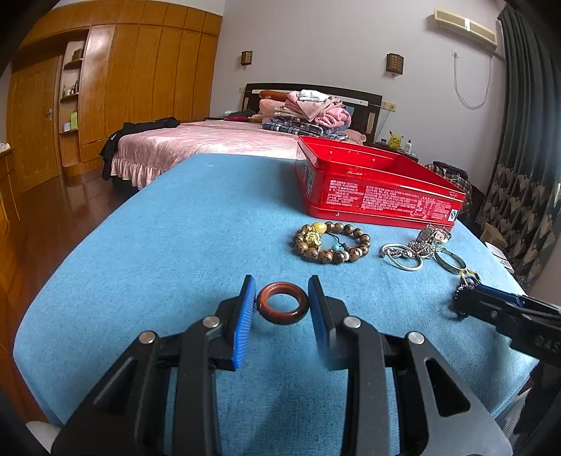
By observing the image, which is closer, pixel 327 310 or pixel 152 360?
pixel 152 360

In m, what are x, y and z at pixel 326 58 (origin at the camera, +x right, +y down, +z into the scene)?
(0.554, -2.146, 2.013)

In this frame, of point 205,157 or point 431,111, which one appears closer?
point 205,157

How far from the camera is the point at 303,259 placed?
0.596 ft

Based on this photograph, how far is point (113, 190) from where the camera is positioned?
161.0 centimetres

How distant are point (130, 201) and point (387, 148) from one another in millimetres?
2148

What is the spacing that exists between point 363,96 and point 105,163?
8.869 ft

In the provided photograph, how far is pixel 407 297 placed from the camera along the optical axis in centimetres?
15.0

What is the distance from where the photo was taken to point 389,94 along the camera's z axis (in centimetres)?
186.3

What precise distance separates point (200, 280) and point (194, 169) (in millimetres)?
285

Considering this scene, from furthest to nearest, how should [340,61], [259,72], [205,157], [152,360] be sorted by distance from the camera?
[259,72]
[340,61]
[205,157]
[152,360]

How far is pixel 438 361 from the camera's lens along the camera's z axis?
0.150ft

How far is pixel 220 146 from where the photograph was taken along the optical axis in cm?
75.5

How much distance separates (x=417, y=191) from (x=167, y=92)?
3544mm

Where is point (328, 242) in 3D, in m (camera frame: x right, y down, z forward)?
(0.045, 0.012, 0.209)

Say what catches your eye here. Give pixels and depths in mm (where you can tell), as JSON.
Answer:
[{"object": "blue cloth", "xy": [175, 245], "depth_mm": 175}, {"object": "wooden wardrobe", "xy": [105, 87]}, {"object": "dark curtain", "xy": [526, 140]}, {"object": "brown bead bracelet", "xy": [331, 242]}, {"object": "brown wooden ring", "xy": [282, 303]}]

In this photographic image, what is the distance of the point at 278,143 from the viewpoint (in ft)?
3.292

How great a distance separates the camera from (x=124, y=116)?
6.683 feet
